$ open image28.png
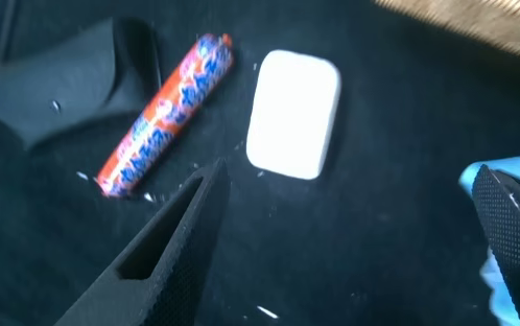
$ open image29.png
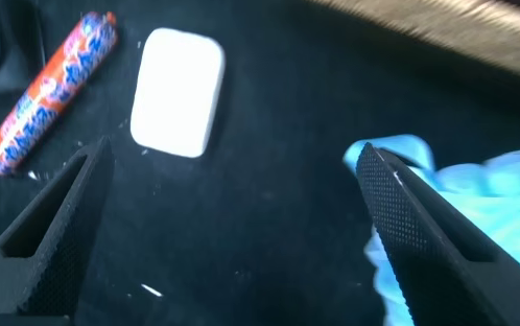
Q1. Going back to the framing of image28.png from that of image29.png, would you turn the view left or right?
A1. Left.

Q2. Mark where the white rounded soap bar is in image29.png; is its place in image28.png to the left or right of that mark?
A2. Right.

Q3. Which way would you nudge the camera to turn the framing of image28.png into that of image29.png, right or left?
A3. Right.

